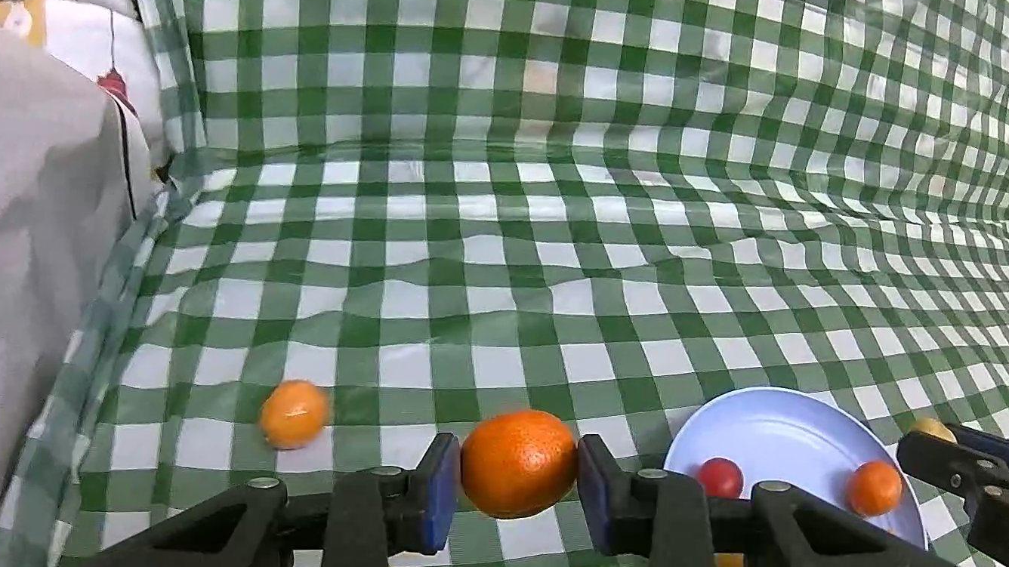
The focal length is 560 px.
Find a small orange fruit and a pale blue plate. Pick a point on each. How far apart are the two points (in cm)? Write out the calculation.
Small orange fruit: at (518, 460), depth ≈ 14.2 cm
Pale blue plate: at (773, 432), depth ≈ 35.7 cm
Offset in the image plane ≈ 18.1 cm
Depth offset = 35.7 - 14.2 = 21.5 cm
Distance = √(offset in the image plane² + depth offset²) = √(18.1² + 21.5²) = 28.1 cm
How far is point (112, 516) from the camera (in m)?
0.238
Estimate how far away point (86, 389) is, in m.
0.273
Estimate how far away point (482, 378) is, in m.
0.366
